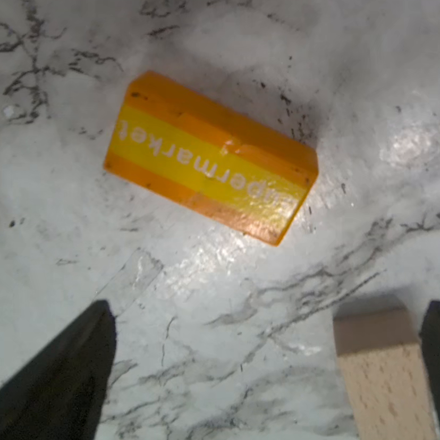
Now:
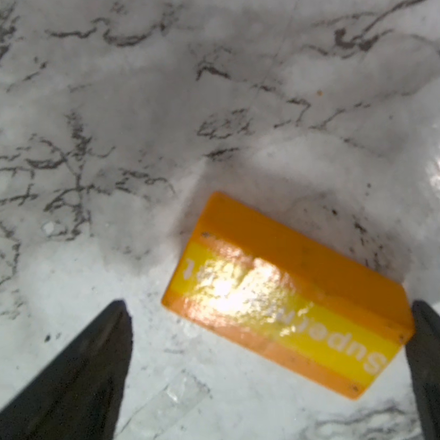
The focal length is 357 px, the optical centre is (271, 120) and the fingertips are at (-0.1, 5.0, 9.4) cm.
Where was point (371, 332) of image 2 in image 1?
[282, 178]
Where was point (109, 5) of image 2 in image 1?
out of view
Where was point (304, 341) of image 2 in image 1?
[227, 192]
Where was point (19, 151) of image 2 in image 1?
out of view
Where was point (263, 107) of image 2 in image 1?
out of view
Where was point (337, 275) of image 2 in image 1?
[255, 130]
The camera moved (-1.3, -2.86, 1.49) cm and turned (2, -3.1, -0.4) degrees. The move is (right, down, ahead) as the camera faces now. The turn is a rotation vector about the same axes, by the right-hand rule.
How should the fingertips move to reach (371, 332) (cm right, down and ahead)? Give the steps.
In image 1: (282, 178)
Lens distortion: small
Corrected for the turn = (282, 178) rotated by (-2, 3.1, 0.4) degrees = (301, 191)
Shift in y = 191 − 332 = -141 px
Pixels from centre = 191 − 120 = 71 px
Depth = (focal length × move down − pixels from centre × move ahead) / shift = (357 × (-2.86) − 71 × 1.49) / (-141) = (-1021.02 − 105.79) / (-141) = -1126.81 / (-141) = 8.0 cm
Right of the camera ≈ 2.3 cm
Down from the camera ≈ 4.5 cm
From the fingertips = (right, down, depth) − fingertips = (2.3, 4.5, 8.0) − (-0.1, 5.0, 9.4) = (2.4, -0.5, -1.4) cm
Between the fingers? maybe
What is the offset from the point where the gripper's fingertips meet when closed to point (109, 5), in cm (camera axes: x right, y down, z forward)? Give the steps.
In image 1: out of view, so can't triangulate
Estimated depth ≈ 8.2 cm
Right of the camera ≈ -3.7 cm
Down from the camera ≈ -2.5 cm
From the fingertips = (right, down, depth) − fingertips = (-3.7, -2.5, 8.2) − (-0.1, 5.0, 9.4) = (-3.6, -7.5, -1.2) cm
Between the fingers? no
